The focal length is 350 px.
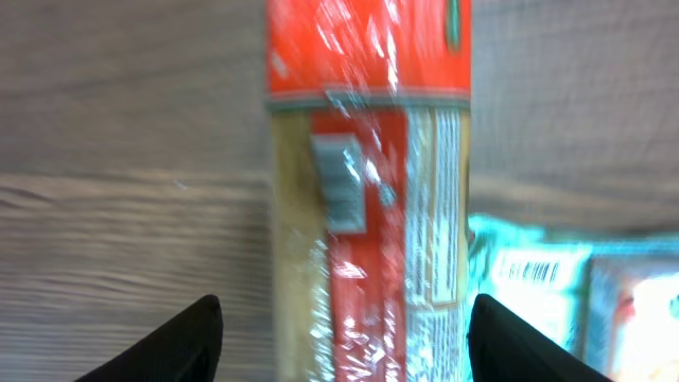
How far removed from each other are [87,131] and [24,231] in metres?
0.064

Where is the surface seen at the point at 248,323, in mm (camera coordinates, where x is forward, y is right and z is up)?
(176, -47, -67)

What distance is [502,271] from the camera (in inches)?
5.84

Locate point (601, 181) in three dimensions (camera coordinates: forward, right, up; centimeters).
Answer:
(15.8, 12.1, 0.5)

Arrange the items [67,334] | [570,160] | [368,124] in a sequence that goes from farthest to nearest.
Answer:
[67,334], [570,160], [368,124]

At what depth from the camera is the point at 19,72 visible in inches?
6.59

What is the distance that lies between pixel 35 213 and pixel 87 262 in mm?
36

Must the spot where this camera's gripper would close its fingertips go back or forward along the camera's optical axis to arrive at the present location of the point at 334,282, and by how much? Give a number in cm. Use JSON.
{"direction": "forward", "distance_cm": 3.6}

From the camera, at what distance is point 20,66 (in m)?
0.167

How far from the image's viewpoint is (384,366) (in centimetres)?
13.8

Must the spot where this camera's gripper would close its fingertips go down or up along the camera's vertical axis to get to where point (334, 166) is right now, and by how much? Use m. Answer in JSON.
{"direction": "up", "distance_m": 0.043}

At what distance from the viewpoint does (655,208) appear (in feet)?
0.519

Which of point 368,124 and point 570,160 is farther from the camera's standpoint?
point 570,160

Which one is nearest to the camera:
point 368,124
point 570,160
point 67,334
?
point 368,124

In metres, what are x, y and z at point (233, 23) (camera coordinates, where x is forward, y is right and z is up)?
(0.159, -0.050, 0.078)

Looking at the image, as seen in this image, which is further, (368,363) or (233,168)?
(233,168)

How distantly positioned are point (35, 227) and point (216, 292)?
0.329 ft

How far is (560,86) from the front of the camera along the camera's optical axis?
154mm

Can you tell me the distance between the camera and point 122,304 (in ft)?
0.585

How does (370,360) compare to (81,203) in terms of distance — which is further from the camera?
(81,203)

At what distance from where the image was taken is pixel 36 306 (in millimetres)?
181

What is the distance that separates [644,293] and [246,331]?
6.59 inches

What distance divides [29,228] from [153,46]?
0.115 metres

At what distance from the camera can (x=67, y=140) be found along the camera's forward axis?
6.70 inches

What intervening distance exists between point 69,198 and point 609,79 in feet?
0.869

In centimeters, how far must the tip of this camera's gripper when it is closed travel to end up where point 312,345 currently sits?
5.5

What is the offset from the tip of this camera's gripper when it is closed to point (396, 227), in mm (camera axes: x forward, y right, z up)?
(33, 22, 21)
